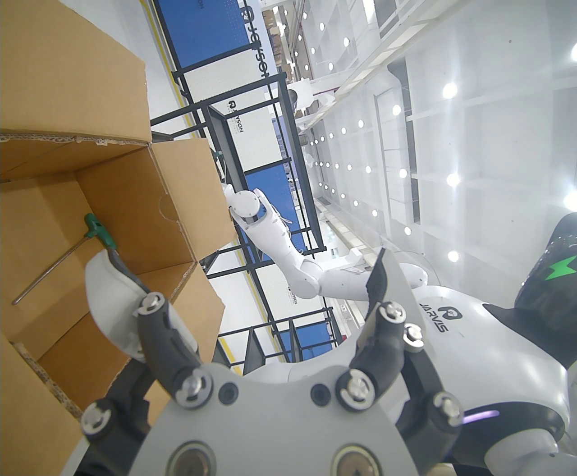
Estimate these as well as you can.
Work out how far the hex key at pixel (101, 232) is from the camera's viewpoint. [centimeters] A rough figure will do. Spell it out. Thirty-eight centimetres
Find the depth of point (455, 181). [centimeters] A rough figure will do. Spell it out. Four hundred two centimetres
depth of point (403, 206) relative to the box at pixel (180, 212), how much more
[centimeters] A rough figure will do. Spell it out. Four hundred eighty-nine centimetres
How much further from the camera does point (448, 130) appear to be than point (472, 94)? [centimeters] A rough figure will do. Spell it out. Fifty-nine centimetres
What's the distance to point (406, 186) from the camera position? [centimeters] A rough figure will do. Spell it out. Five hundred two centimetres
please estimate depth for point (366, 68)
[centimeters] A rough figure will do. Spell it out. Four hundred thirty-three centimetres
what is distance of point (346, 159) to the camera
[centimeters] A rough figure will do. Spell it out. Six hundred fifty-two centimetres
